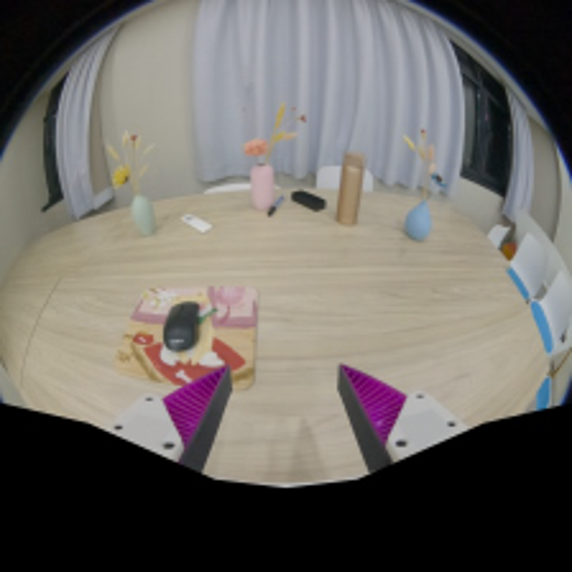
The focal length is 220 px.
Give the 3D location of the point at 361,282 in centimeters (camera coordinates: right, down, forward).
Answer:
(15.8, -0.7, 45.5)

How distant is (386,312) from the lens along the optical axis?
1.295ft

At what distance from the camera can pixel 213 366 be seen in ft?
1.017

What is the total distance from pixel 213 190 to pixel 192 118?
550mm

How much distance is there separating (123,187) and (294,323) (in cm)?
145.8

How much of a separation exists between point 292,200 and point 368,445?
76.2 centimetres

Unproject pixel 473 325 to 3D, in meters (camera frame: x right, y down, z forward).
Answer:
(0.424, 0.091, 0.362)

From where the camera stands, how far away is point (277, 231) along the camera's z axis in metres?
0.596

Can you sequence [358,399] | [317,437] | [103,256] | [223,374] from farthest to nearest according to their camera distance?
[103,256] → [317,437] → [223,374] → [358,399]

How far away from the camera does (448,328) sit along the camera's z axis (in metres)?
0.363

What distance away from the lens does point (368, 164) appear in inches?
44.85

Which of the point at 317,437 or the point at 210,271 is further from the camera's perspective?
the point at 210,271

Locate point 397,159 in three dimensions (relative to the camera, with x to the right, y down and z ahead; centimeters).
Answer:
(65.0, -73.8, 104.0)

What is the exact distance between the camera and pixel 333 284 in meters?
0.447

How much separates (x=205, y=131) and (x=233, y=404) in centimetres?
121.3

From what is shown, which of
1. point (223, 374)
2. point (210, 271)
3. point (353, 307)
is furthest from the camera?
point (210, 271)

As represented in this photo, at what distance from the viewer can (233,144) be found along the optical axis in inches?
39.77

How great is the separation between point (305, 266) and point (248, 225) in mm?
234

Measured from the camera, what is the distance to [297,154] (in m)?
1.019

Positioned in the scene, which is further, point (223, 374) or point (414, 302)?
point (414, 302)

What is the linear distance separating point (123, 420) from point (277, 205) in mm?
707

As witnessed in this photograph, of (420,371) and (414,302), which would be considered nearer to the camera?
(420,371)

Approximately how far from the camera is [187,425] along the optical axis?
3.27 inches
